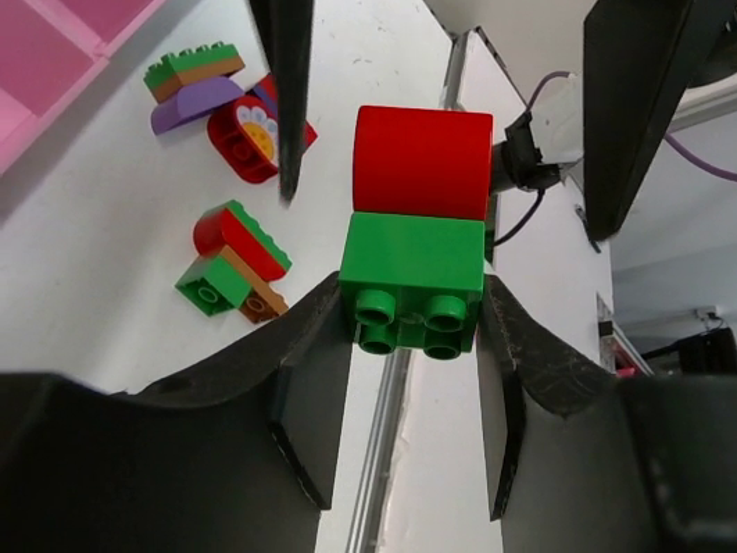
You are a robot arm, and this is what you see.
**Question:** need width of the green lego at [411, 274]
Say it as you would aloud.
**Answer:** Three centimetres.

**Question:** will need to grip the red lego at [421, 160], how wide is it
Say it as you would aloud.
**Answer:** Three centimetres.

